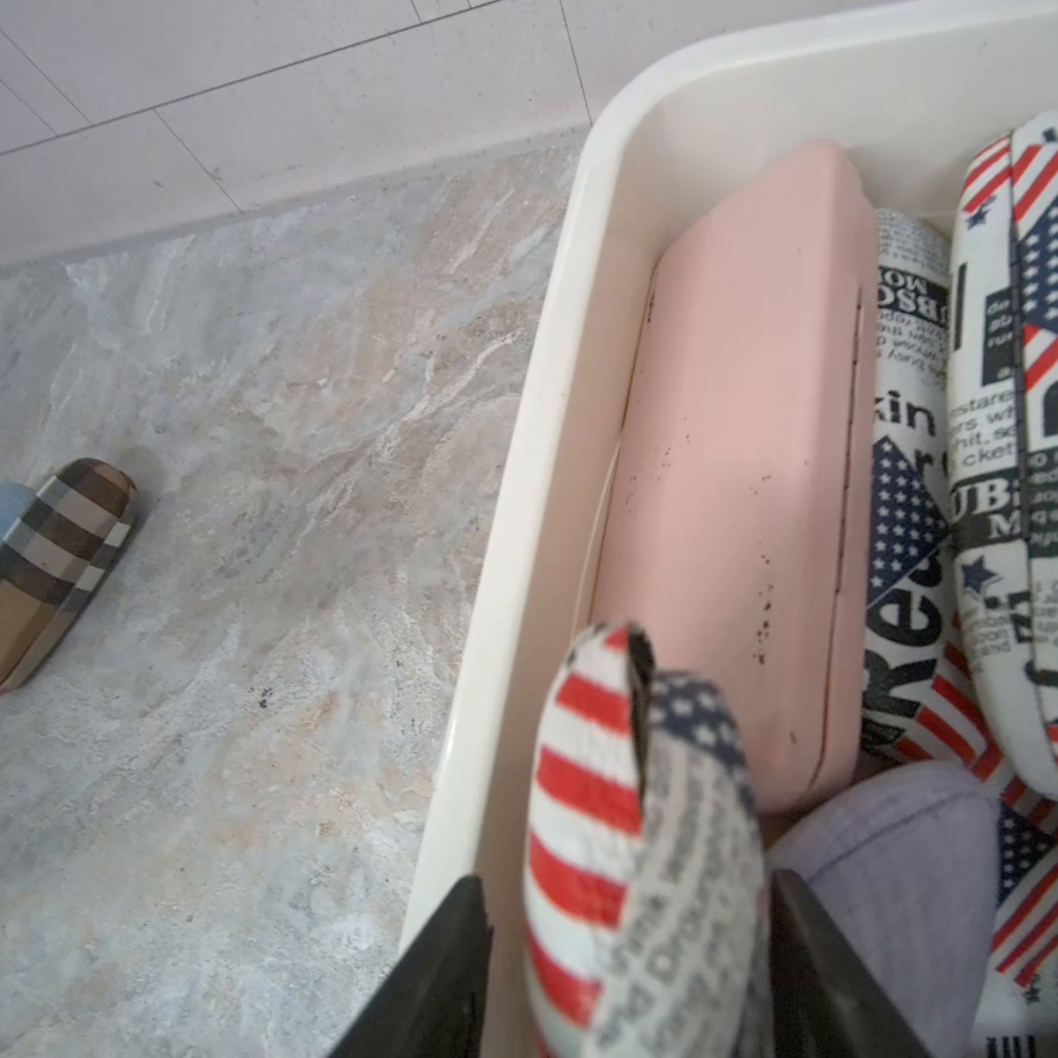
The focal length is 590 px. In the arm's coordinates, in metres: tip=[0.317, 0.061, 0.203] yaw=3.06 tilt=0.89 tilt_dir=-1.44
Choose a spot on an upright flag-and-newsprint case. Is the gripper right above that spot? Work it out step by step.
Upright flag-and-newsprint case: pixel (643, 844)
Where the gripper would land: (622, 900)
Error right in the picture ≈ 0.010 m
Error up in the picture ≈ 0.008 m
Picture right, in the arm's axes = (cos(yaw), sin(yaw)) = (cos(3.06), sin(3.06)) = (-0.997, 0.082)
Picture up, in the arm's axes = (-sin(yaw), cos(yaw)) = (-0.082, -0.997)
Move = error right · picture right + error up · picture up = 0.010 · (-0.997, 0.082) + 0.008 · (-0.082, -0.997) = (-0.011, -0.007) m
Target = tip + move = (0.317, 0.061) + (-0.011, -0.007) = (0.306, 0.054) m
Length of the move = √((-0.011)² + (-0.007)²) = 0.013 m
Lined up (within 0.02 m)? 0.013 < 0.02, so yes
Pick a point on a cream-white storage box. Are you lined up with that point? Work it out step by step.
Cream-white storage box: pixel (532, 438)
Where the gripper would land: (622, 900)
Error right in the picture ≈ -0.028 m
Error up in the picture ≈ 0.094 m
Picture right, in the arm's axes = (cos(yaw), sin(yaw)) = (cos(3.06), sin(3.06)) = (-0.997, 0.082)
Picture up, in the arm's axes = (-sin(yaw), cos(yaw)) = (-0.082, -0.997)
Move = error right · picture right + error up · picture up = -0.028 · (-0.997, 0.082) + 0.094 · (-0.082, -0.997) = (0.020, -0.096) m
Target = tip + move = (0.317, 0.061) + (0.020, -0.096) = (0.337, -0.035) m
Length of the move = √(0.020² + (-0.096)²) = 0.098 m
Lined up (within 0.02 m)? 0.098 ≥ 0.02, so no
